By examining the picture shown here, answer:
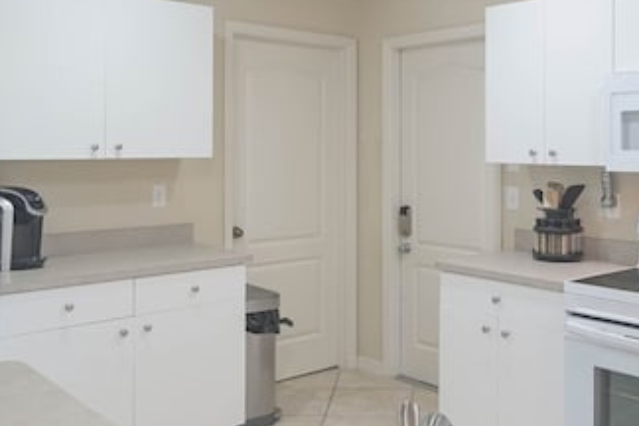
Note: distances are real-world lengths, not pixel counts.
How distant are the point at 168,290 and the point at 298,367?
4.91 feet

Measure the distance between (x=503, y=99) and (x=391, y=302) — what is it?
1661mm

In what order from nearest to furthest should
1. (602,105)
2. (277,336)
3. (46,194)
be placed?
(602,105), (46,194), (277,336)

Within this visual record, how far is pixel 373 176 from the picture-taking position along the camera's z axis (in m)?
4.63

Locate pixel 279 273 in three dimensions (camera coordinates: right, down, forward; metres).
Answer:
(-0.23, 0.35, 4.50)

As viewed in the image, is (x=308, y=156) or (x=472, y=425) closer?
(x=472, y=425)

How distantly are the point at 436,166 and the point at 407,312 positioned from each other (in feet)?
3.05

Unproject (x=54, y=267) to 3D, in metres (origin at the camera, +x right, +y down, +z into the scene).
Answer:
(-1.11, 0.22, 3.29)

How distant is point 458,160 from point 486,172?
0.23 metres

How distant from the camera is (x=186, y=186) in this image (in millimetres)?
4039

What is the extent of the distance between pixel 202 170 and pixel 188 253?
2.02 feet

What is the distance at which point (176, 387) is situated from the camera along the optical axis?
11.2 ft

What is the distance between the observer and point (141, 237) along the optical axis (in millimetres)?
3871

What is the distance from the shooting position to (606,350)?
2.72 m

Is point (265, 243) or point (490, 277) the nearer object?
point (490, 277)

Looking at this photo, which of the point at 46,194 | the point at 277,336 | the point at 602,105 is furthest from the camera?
the point at 277,336

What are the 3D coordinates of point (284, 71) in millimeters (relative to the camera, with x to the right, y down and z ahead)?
(-203, -856, 4394)

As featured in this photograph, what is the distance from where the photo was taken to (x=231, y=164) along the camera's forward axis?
13.8 feet

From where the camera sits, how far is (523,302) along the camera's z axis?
3.05m

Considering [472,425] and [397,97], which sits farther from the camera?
[397,97]

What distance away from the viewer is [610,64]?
2.93 metres

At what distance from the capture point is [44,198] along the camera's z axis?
3.57 meters

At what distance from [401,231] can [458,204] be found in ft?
1.56
